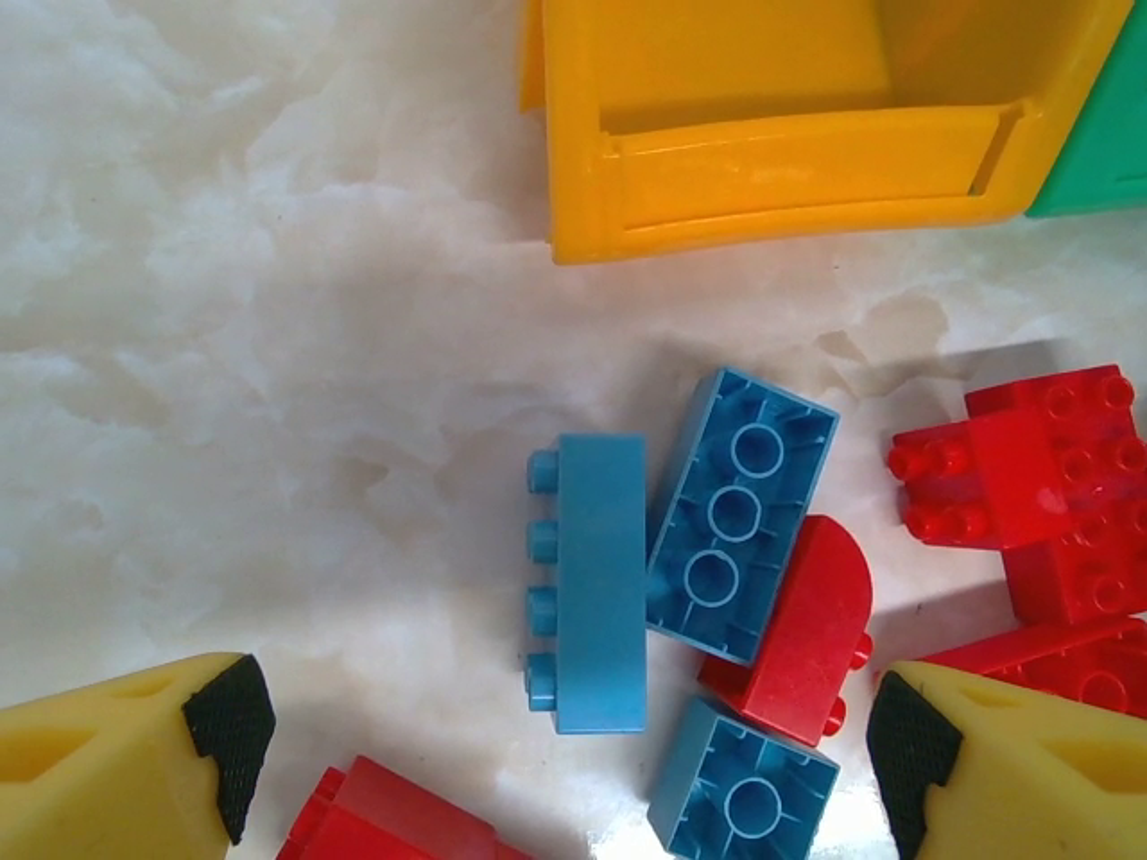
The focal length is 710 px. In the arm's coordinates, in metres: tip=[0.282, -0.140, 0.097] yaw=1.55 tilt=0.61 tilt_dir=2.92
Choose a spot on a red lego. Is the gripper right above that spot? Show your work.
Red lego: pixel (818, 640)
Spot straight below the gripper: (525, 631)
Gap right in the picture ≈ 0.063 m
Gap up in the picture ≈ -0.002 m
Picture right, in the arm's axes = (cos(yaw), sin(yaw)) = (cos(1.55), sin(1.55)) = (0.021, 1.000)
Picture up, in the arm's axes = (-sin(yaw), cos(yaw)) = (-1.000, 0.021)
Move = gap right × picture right + gap up × picture up = 0.063 × (0.021, 1.000) + (-0.002) × (-1.000, 0.021) = (0.003, 0.063) m
New position = tip + move = (0.282, -0.140) + (0.003, 0.063) = (0.285, -0.077) m
Length of the move = √(0.003² + 0.063²) = 0.063 m
Lined up (within 0.02 m)? 0.063 ≥ 0.02, so no
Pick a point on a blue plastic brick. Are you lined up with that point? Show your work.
Blue plastic brick: pixel (750, 452)
Spot straight below the gripper: (525, 631)
Gap right in the picture ≈ 0.054 m
Gap up in the picture ≈ 0.041 m
Picture right, in the arm's axes = (cos(yaw), sin(yaw)) = (cos(1.55), sin(1.55)) = (0.021, 1.000)
Picture up, in the arm's axes = (-sin(yaw), cos(yaw)) = (-1.000, 0.021)
Move = gap right × picture right + gap up × picture up = 0.054 × (0.021, 1.000) + 0.041 × (-1.000, 0.021) = (-0.040, 0.055) m
New position = tip + move = (0.282, -0.140) + (-0.040, 0.055) = (0.242, -0.085) m
Length of the move = √((-0.040)² + 0.055²) = 0.068 m
Lined up (within 0.02 m)? 0.068 ≥ 0.02, so no
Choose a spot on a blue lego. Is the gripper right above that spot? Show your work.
Blue lego: pixel (739, 792)
Spot straight below the gripper: (525, 631)
Gap right in the picture ≈ 0.051 m
Gap up in the picture ≈ -0.038 m
Picture right, in the arm's axes = (cos(yaw), sin(yaw)) = (cos(1.55), sin(1.55)) = (0.021, 1.000)
Picture up, in the arm's axes = (-sin(yaw), cos(yaw)) = (-1.000, 0.021)
Move = gap right × picture right + gap up × picture up = 0.051 × (0.021, 1.000) + (-0.038) × (-1.000, 0.021) = (0.039, 0.050) m
New position = tip + move = (0.282, -0.140) + (0.039, 0.050) = (0.321, -0.090) m
Length of the move = √(0.039² + 0.050²) = 0.063 m
Lined up (within 0.02 m)? 0.063 ≥ 0.02, so no
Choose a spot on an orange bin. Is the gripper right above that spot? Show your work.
Orange bin: pixel (703, 144)
Spot straight below the gripper: (525, 631)
Gap right in the picture ≈ 0.035 m
Gap up in the picture ≈ 0.105 m
Picture right, in the arm's axes = (cos(yaw), sin(yaw)) = (cos(1.55), sin(1.55)) = (0.021, 1.000)
Picture up, in the arm's axes = (-sin(yaw), cos(yaw)) = (-1.000, 0.021)
Move = gap right × picture right + gap up × picture up = 0.035 × (0.021, 1.000) + 0.105 × (-1.000, 0.021) = (-0.104, 0.037) m
New position = tip + move = (0.282, -0.140) + (-0.104, 0.037) = (0.178, -0.103) m
Length of the move = √((-0.104)² + 0.037²) = 0.110 m
Lined up (within 0.02 m)? 0.110 ≥ 0.02, so no
